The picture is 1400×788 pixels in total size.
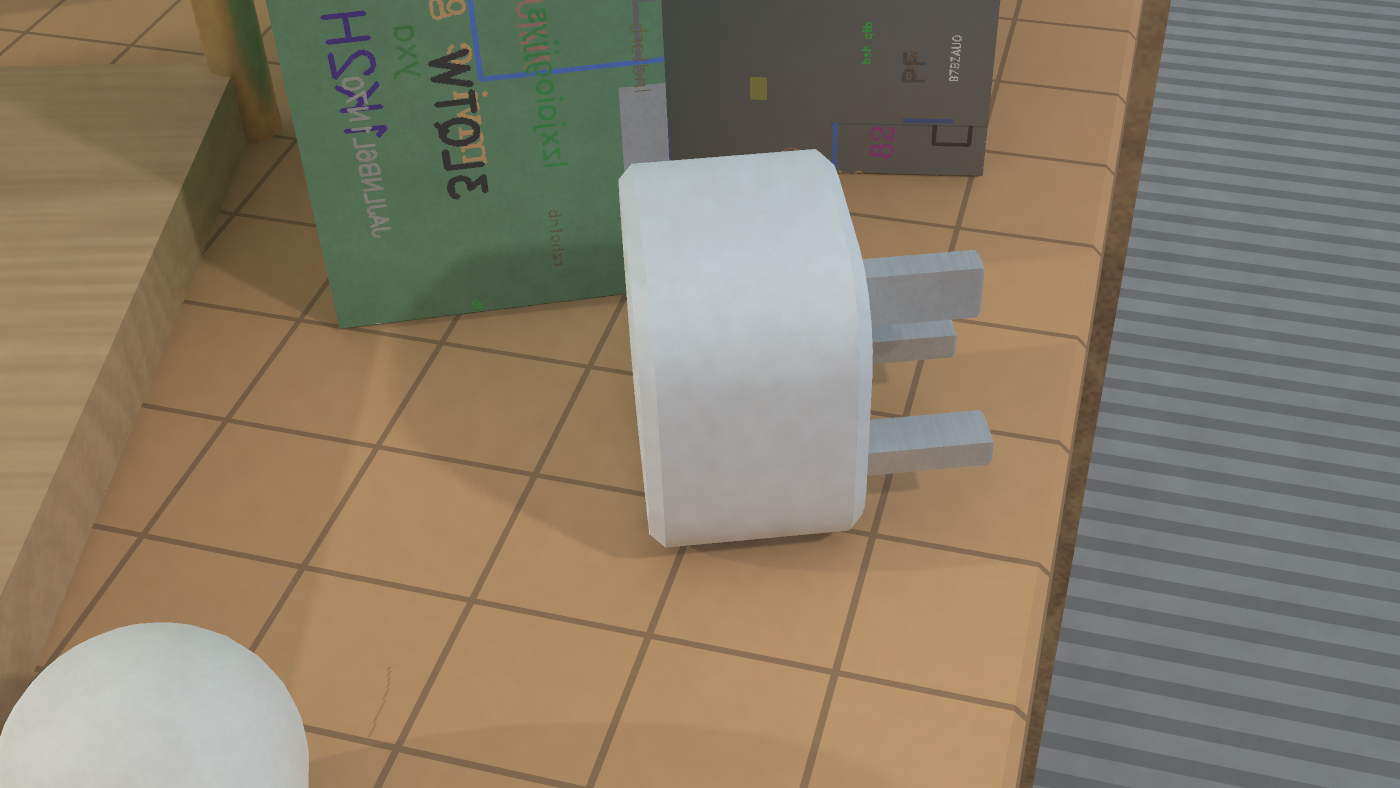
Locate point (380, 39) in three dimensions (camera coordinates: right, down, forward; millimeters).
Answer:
(-44, -49, 225)

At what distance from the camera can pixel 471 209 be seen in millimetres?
245

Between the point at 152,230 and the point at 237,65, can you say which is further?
the point at 237,65

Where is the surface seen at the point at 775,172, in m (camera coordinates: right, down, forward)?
(0.010, -0.028, 0.207)

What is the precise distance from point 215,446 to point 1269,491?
127.9cm

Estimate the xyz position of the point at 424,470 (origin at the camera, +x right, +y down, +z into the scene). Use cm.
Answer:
(-3.9, 1.1, 23.2)

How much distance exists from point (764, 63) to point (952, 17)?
0.104 ft

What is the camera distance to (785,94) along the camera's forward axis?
0.275m

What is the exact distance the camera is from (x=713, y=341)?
0.625 feet

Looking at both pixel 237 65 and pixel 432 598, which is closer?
pixel 432 598

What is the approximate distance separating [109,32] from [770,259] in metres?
0.197

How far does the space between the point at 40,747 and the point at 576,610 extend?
70mm

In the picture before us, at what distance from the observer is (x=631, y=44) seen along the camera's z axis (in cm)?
23.2

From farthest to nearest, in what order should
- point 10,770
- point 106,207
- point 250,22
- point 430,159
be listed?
point 250,22
point 106,207
point 430,159
point 10,770

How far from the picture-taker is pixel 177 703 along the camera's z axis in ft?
0.538

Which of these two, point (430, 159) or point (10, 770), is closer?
point (10, 770)

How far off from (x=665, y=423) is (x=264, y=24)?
0.179m

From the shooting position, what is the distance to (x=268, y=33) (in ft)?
1.080

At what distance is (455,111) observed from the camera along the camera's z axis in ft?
0.769

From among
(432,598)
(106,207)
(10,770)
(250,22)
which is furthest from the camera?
(250,22)

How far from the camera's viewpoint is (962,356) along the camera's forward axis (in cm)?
24.8

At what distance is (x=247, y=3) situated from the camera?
0.928 ft

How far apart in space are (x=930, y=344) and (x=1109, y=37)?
11.9 cm
